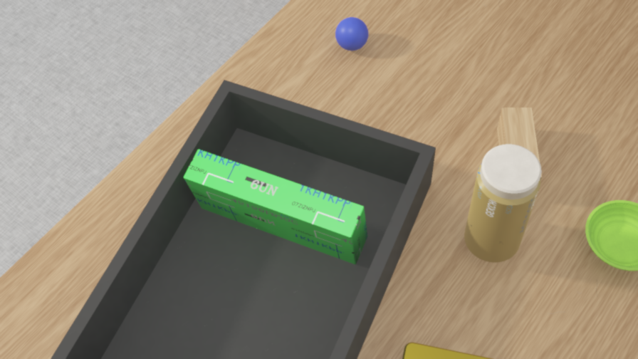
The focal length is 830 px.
- Quick one: the spot at pixel column 495, row 229 or the ball at pixel column 352, row 33, which is farther out from the camera?
- the ball at pixel column 352, row 33
- Quick one: the box at pixel column 278, row 206 or the spot at pixel column 184, row 83, which is farther out from the camera?
- the spot at pixel column 184, row 83
- Quick one: the spot at pixel column 344, row 263 or the spot at pixel column 172, row 50, which is farther out from the camera?
- the spot at pixel column 172, row 50
